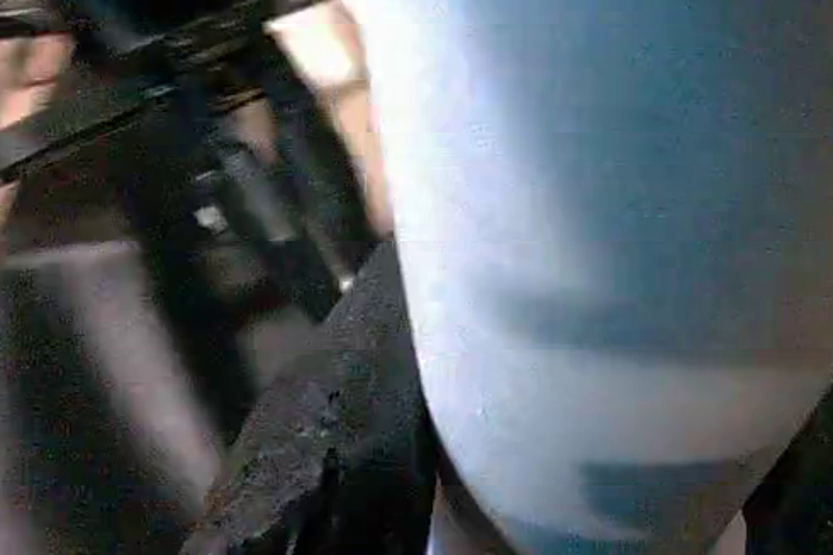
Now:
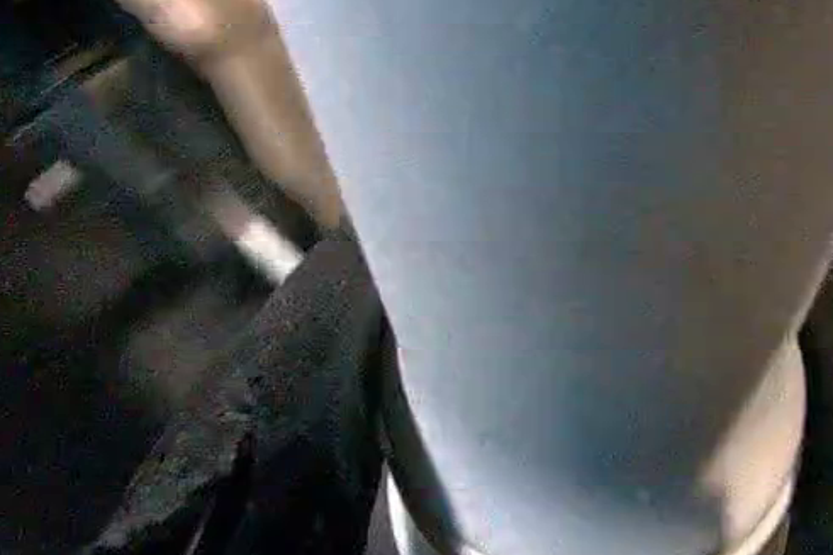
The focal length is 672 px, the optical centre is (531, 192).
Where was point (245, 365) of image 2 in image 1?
on the gripper
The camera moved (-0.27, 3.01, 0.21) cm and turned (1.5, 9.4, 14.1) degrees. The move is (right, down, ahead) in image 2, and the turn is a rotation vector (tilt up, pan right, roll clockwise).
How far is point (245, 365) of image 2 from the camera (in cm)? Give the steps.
Same point in image 1: it moves with the camera, so can't triangulate
Depth ≈ 7.1 cm
